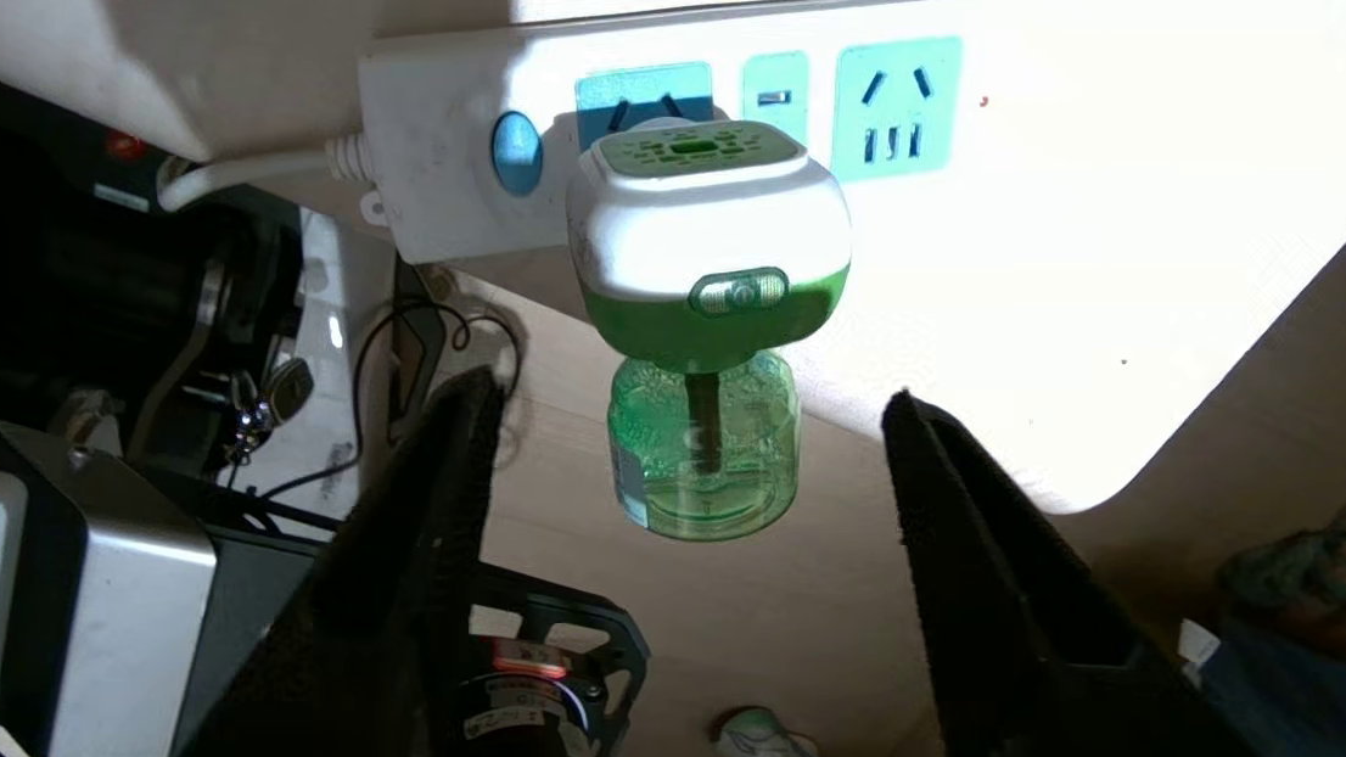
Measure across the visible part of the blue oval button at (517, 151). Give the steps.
Actual size ≈ 2.0 cm
Endpoints: (517, 111), (517, 196)
Apparent size = 196 - 111 = 85 px
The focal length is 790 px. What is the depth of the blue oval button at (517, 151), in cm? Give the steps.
Depth = focal length × actual size / apparent size = 790 × 2.0 / 85 = 18.6 cm
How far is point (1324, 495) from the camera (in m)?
1.50
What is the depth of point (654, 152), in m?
0.15
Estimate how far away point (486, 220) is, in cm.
20.7
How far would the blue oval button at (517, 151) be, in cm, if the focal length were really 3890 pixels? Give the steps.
Depth = focal length × actual size / apparent size = 3890 × 2.0 / 85 = 91.5 cm
